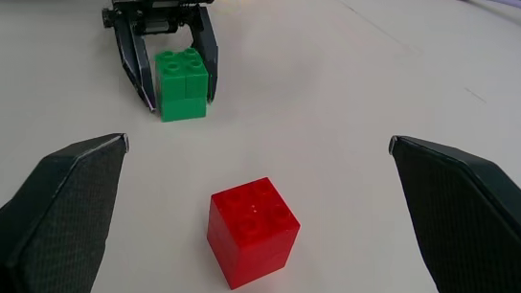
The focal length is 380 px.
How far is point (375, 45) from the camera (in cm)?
37.9
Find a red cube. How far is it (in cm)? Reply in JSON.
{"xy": [253, 230], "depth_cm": 15.9}
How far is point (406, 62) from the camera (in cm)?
35.8
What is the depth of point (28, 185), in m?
0.066
